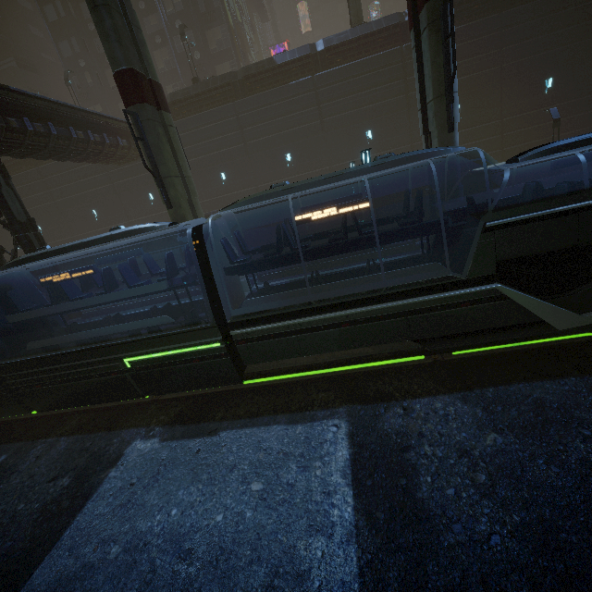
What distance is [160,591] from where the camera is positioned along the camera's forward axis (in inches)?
211

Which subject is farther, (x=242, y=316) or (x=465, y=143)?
(x=465, y=143)

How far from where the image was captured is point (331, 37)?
2050cm

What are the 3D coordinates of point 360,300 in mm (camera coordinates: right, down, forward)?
(1621, 105, 7465)

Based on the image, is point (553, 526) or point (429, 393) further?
point (429, 393)

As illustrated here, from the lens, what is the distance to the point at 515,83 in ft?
64.7

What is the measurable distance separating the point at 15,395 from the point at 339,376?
11364 mm

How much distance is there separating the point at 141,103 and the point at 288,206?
1424 centimetres

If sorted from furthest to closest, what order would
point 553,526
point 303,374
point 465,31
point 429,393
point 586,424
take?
point 465,31 → point 303,374 → point 429,393 → point 586,424 → point 553,526

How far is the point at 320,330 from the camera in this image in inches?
313

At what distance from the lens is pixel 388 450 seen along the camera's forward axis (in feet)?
22.6

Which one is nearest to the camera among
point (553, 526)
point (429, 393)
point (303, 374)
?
point (553, 526)

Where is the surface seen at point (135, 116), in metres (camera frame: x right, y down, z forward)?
(-5.74, -6.44, 10.59)

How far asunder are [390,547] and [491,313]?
5489 millimetres

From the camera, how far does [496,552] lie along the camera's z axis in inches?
186

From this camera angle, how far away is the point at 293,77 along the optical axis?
834 inches

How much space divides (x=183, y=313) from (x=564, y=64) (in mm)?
27788

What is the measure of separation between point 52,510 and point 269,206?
21393 millimetres

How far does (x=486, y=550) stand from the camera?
15.7 ft

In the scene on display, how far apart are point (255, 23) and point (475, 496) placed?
62455 mm

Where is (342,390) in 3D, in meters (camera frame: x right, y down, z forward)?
(1.45, 2.94, 9.19)

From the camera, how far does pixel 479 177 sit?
21766 millimetres

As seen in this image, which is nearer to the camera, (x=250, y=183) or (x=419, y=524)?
(x=419, y=524)
